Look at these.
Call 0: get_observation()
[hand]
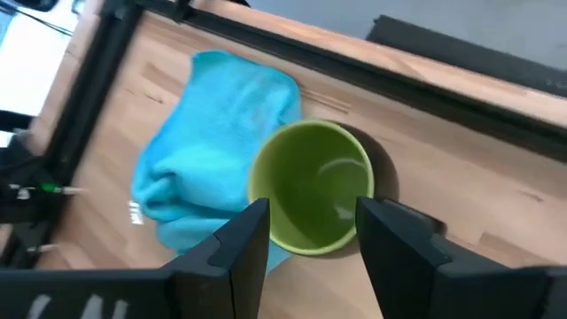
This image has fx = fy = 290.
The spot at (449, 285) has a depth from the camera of 5 cm.
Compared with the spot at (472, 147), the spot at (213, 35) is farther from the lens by 14 cm.
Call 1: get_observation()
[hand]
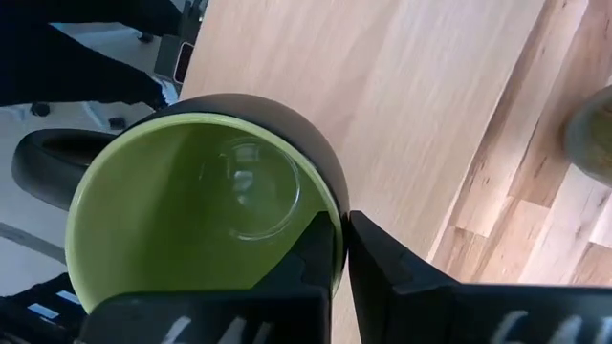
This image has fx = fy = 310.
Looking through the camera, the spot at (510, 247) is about 33 cm away.
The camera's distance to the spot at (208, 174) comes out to 15 cm.
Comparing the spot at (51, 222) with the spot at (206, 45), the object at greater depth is the spot at (51, 222).
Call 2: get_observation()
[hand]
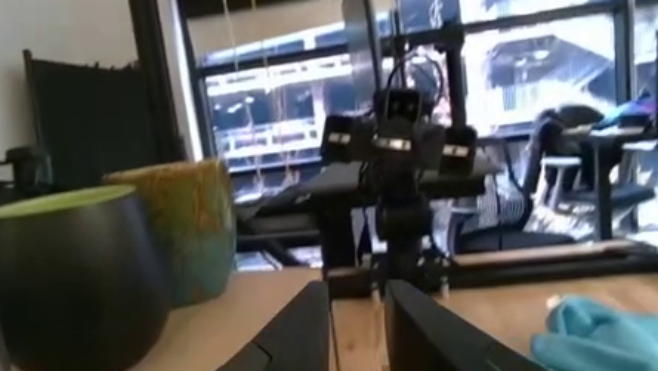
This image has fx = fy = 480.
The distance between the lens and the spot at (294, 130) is 408 cm.
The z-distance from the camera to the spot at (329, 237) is 113 cm.
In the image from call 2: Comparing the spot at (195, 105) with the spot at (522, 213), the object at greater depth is the spot at (195, 105).
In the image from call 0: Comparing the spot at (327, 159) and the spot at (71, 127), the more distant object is the spot at (71, 127).
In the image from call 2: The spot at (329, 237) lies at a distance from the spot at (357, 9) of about 57 cm.
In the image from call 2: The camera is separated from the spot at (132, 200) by 28 cm.
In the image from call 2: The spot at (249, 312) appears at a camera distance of 35 cm.
